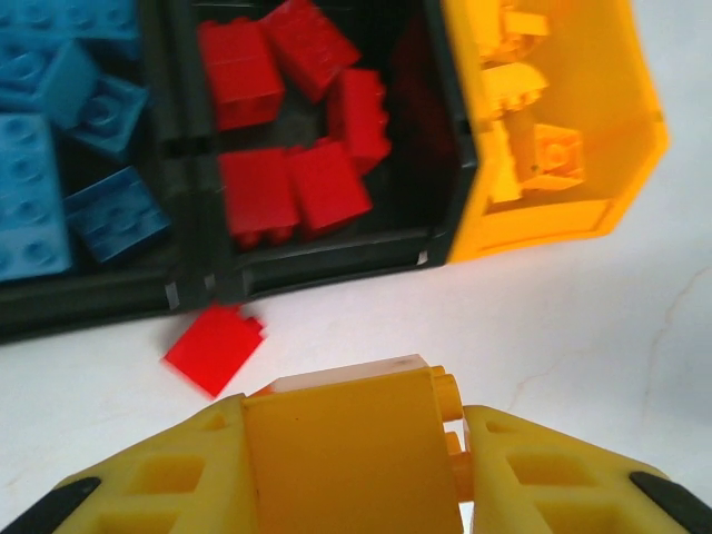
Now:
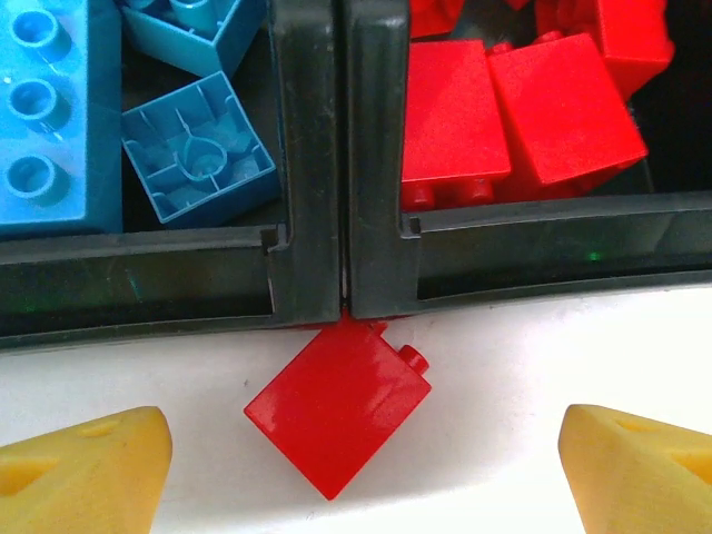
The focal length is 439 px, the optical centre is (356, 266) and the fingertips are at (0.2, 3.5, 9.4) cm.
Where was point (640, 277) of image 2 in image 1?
[368, 272]
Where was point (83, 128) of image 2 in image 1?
[56, 220]
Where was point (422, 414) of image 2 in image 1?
[262, 351]
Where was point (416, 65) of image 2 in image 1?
[244, 164]
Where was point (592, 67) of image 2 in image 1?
[342, 162]
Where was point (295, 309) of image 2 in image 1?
[183, 306]
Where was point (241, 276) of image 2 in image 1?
[153, 290]
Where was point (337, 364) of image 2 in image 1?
[212, 330]
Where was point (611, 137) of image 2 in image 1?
[351, 200]
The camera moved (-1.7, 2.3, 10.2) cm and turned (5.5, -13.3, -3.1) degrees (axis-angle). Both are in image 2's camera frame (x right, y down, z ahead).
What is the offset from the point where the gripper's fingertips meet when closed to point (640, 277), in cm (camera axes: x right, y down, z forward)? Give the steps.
In image 1: (368, 272)
Lens distortion: small
Corrected for the turn = (368, 272) rotated by (-5.5, 13.3, 3.1) degrees = (471, 319)
Disparity in x = 471 − 640 = -169 px
Pixels from centre = 471 − 356 = 115 px
Depth = (focal length × move right − pixels from centre × move ahead) / disparity = (439 × (-1.7) − 115 × 10.2) / (-169) = (-746.3 − 1173) / (-169) = -1919.3 / (-169) = 11.4 cm
Right of the camera = (x − centre x) × depth / focal length = (640 − 356) × 11.4 / 439 = 7.4 cm
Down from the camera = (y − centre y) × depth / focal length = (277 − 266) × 11.4 / 439 = 0.3 cm
From the fingertips = (right, down, depth) − fingertips = (7.4, 0.3, 11.4) − (0.2, 3.5, 9.4) = (7.2, -3.2, 2.0) cm
Would closing now pinch that exact spot? no
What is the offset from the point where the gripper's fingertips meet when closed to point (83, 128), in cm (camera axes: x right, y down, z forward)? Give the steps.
In image 1: (56, 220)
Lens distortion: small
Corrected for the turn = (56, 220) rotated by (-5.5, 13.3, 3.1) degrees = (190, 254)
Disparity in y = 254 − 128 = 126 px
Pixels from centre = 254 − 266 = -12 px
Depth = (focal length × move down − pixels from centre × move ahead) / disparity = (439 × 2.3 − (-12) × 10.2) / 126 = (1009.7 − (-122.4)) / 126 = 1132.1 / 126 = 9.0 cm
Right of the camera = (x − centre x) × depth / focal length = (83 − 356) × 9.0 / 439 = -5.6 cm
Down from the camera = (y − centre y) × depth / focal length = (128 − 266) × 9.0 / 439 = -2.8 cm
From the fingertips = (right, down, depth) − fingertips = (-5.6, -2.8, 9.0) − (0.2, 3.5, 9.4) = (-5.8, -6.3, -0.4) cm
Would closing now pinch that exact spot? no
